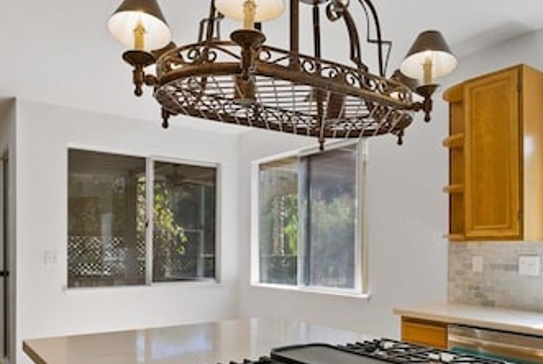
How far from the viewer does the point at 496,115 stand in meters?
2.99

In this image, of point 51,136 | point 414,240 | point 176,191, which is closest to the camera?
point 414,240

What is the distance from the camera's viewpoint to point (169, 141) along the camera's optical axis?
5300mm

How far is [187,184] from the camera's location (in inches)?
217

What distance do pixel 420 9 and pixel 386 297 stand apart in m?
2.04

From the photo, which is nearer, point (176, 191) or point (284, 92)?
point (284, 92)

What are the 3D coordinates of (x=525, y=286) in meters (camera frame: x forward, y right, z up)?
(3.03, 1.55, -0.65)

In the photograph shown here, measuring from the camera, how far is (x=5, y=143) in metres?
4.80

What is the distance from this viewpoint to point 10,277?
4.41m

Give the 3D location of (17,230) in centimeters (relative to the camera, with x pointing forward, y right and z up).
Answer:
(424, -226, -44)

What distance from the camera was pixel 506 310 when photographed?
117 inches

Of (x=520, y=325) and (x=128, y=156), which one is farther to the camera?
(x=128, y=156)

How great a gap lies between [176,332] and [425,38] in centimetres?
139

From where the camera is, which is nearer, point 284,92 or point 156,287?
point 284,92

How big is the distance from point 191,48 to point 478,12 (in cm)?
231

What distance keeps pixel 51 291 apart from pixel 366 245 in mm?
2864

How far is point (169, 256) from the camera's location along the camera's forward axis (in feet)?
17.3

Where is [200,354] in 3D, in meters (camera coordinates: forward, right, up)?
(1.54, -0.23, -0.57)

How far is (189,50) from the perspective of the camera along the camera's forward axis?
4.04ft

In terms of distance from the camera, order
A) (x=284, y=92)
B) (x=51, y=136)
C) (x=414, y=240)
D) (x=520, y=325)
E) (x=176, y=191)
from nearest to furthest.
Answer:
(x=284, y=92) → (x=520, y=325) → (x=414, y=240) → (x=51, y=136) → (x=176, y=191)

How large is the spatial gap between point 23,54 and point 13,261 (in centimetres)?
185

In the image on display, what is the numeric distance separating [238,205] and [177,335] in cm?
385

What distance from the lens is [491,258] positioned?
3200 mm
